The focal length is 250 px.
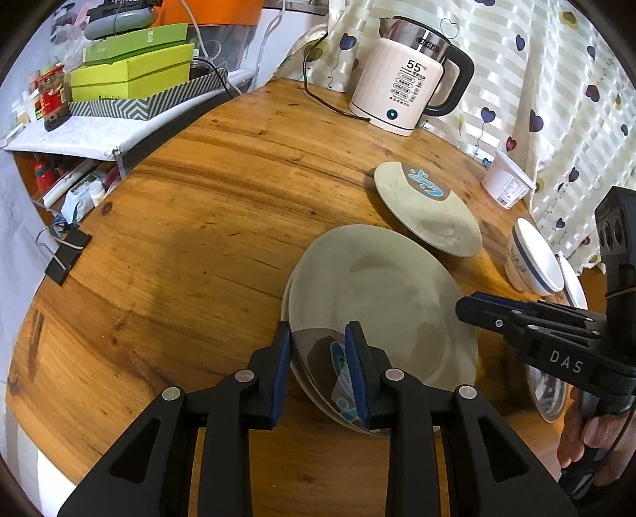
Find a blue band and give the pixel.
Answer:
[533, 262]

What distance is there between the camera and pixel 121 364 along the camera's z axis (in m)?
0.103

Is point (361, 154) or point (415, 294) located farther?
point (361, 154)

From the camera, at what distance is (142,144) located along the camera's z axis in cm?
25.9

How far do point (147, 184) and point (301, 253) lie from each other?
6.41 inches

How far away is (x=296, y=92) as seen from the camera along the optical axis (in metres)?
0.413

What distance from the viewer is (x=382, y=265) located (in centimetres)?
17.8

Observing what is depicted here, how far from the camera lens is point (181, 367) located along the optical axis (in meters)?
0.116

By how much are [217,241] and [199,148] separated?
0.456ft

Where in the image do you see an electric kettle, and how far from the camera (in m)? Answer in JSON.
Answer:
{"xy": [402, 79], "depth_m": 0.315}

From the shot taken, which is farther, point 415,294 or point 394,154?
point 394,154

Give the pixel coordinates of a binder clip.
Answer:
(68, 254)

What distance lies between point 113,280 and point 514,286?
0.423 meters

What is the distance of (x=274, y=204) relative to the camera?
0.205 metres

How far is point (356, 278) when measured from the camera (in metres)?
0.163

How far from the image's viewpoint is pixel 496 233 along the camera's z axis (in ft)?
1.026

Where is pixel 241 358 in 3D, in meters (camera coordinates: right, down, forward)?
(-0.043, 0.053, 0.130)

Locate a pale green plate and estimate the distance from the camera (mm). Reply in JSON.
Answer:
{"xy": [378, 286], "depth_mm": 169}

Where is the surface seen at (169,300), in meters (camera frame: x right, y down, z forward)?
(-0.094, 0.021, 0.135)

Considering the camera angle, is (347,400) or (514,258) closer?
(347,400)

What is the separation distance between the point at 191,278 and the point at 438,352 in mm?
181
